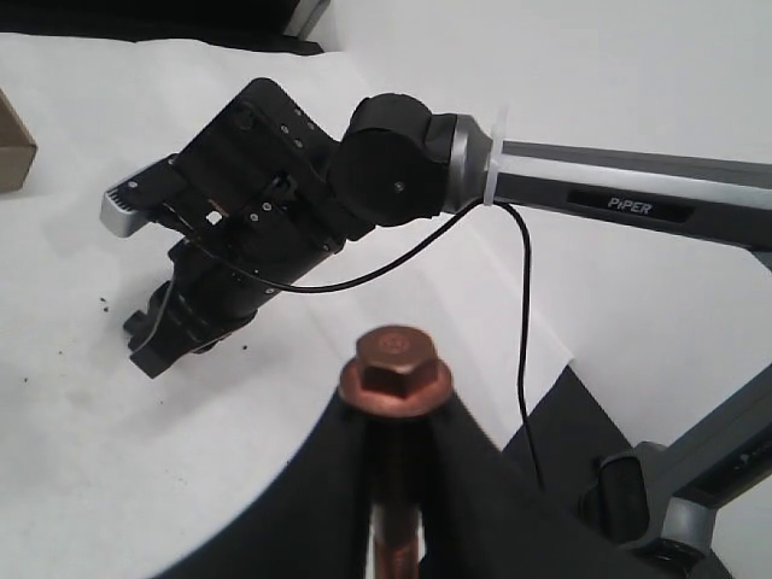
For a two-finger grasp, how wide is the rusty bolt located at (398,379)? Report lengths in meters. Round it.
0.02 m
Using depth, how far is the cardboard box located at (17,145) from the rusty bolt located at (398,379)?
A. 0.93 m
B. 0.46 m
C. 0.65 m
B
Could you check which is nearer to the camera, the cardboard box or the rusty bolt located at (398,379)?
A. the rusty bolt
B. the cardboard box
A
